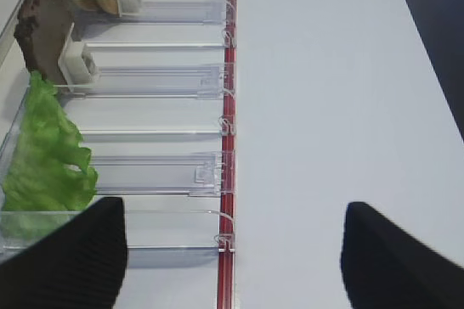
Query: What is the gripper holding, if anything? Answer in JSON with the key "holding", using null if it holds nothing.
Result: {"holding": null}
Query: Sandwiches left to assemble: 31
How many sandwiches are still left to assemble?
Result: There are 31 sandwiches left to assemble.
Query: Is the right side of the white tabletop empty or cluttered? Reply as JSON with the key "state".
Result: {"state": "empty"}
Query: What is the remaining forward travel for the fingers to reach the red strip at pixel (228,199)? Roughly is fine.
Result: 177 millimetres
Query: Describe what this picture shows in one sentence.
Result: A white surface with clear plastic compartments on the left, a leafy green item among them, a red strip running alongside, and two dark, blurry gripper fingers at the bottom.
